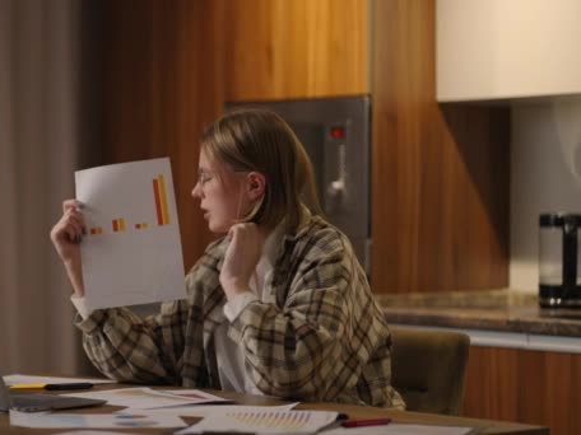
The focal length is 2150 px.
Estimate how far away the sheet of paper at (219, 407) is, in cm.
377.2
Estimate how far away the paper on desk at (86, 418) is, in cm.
367.1
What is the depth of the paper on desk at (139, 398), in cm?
394.5
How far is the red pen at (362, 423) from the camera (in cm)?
359.3
